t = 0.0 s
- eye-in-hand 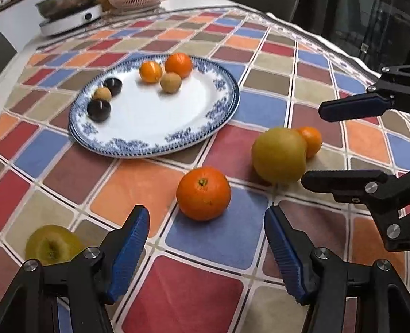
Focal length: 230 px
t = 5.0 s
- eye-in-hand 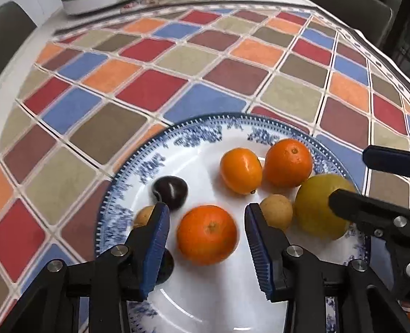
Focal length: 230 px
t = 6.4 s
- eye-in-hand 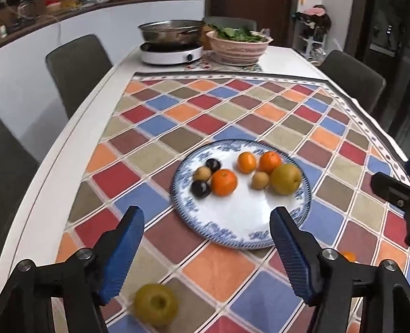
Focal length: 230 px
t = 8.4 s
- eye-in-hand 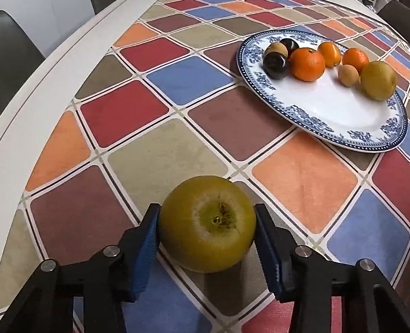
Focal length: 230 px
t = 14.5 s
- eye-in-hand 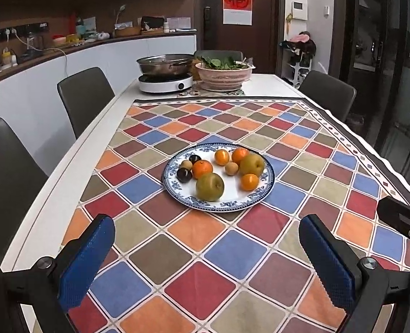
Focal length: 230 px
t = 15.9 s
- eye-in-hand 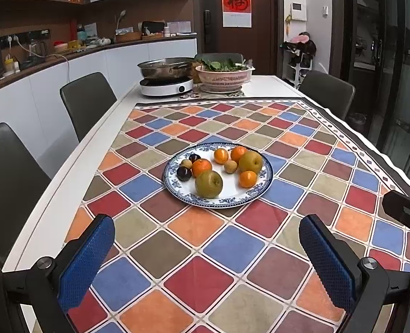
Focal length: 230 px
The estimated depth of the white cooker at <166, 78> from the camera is 0.895 metres.
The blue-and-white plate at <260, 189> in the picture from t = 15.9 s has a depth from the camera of 0.393 metres.
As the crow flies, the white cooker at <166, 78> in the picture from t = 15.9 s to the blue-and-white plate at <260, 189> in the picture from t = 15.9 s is 0.701 metres.
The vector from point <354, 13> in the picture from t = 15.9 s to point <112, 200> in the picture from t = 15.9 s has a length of 2.280 metres.
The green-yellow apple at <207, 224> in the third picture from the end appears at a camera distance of 0.091 metres.
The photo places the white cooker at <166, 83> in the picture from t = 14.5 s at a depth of 0.858 metres.
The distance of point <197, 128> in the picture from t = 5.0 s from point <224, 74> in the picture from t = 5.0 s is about 0.108 metres.
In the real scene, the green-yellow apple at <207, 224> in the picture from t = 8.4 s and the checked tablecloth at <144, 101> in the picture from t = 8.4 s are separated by 0.143 metres, point to point.
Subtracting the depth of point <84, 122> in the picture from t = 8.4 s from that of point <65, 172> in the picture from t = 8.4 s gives -0.028 metres.
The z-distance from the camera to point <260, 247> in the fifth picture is 0.307 metres.
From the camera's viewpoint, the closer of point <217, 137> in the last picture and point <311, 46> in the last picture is point <217, 137> in the last picture.
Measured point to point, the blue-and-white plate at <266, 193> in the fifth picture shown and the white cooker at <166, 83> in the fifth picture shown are 0.667 metres apart.
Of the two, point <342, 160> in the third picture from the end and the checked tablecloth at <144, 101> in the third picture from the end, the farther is the checked tablecloth at <144, 101> in the third picture from the end.
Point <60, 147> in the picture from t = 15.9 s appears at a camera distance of 1.156 metres.
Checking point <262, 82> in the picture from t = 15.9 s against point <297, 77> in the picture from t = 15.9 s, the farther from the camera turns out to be point <297, 77> in the picture from t = 15.9 s.
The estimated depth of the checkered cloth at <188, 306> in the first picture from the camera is 0.131 metres.
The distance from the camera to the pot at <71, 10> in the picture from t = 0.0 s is 0.505 metres.
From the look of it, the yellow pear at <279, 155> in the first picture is 0.163 metres from the camera.
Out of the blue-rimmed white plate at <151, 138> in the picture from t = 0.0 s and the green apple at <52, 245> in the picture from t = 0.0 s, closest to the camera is the green apple.
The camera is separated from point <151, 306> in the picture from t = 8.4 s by 0.107 metres.
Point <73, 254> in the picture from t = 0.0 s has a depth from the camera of 0.118 metres.
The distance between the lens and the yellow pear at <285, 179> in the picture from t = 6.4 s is 0.315 metres.
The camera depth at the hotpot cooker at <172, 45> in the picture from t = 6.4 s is 0.708 metres.
